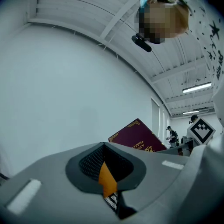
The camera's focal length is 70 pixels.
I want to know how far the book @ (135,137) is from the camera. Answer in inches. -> 9.0
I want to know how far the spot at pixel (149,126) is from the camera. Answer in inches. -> 64.1
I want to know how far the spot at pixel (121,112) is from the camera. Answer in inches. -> 41.3
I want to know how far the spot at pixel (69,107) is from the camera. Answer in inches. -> 23.9
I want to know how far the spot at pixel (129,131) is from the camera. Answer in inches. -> 10.1
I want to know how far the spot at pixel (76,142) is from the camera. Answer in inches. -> 23.7
